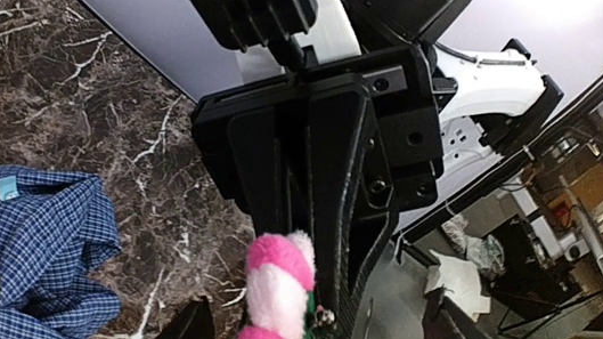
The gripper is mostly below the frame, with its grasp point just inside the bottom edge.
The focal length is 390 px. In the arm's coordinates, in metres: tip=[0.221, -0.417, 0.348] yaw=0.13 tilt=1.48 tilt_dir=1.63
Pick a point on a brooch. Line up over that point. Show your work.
Brooch: pixel (274, 300)
Spot straight below the gripper: (311, 324)
Offset right in the image ≈ -0.023 m
Offset up in the image ≈ -0.010 m (measured parallel to the ground, though from here the point appears above the landing spot)
Image right, in the arm's axes = (cos(yaw), sin(yaw)) = (cos(0.13), sin(0.13)) = (0.992, 0.130)
Image up, in the arm's axes = (-sin(yaw), cos(yaw)) = (-0.130, 0.992)
Move = offset right × image right + offset up × image up = -0.023 × (0.992, 0.130) + (-0.010) × (-0.130, 0.992) = (-0.022, -0.013) m
Goal = tip + move = (0.221, -0.417) + (-0.022, -0.013) = (0.199, -0.430) m
Distance to move = √((-0.022)² + (-0.013)²) = 0.026 m
Lined up already (within 0.02 m)? 0.026 ≥ 0.02, so no
